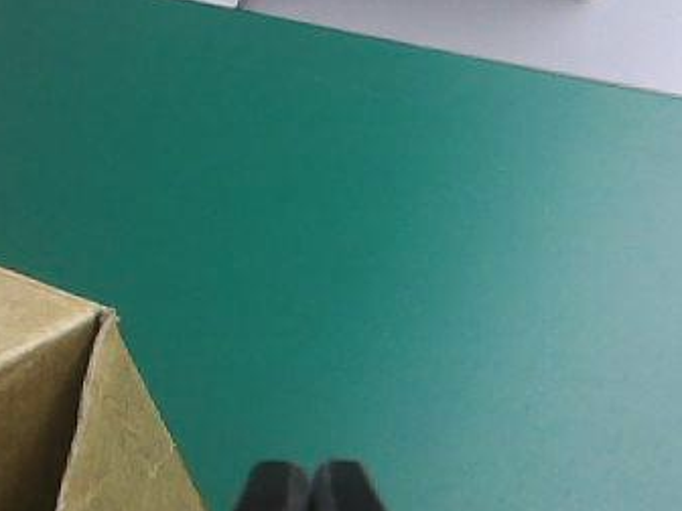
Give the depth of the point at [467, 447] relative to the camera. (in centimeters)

42.4 centimeters

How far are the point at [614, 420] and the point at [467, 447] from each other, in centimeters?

6.3 centimeters

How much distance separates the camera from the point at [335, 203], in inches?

21.0 inches

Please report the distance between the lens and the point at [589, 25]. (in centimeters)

184.5 centimeters

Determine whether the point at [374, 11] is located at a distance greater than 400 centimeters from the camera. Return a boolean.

False

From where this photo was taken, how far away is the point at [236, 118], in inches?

23.2 inches

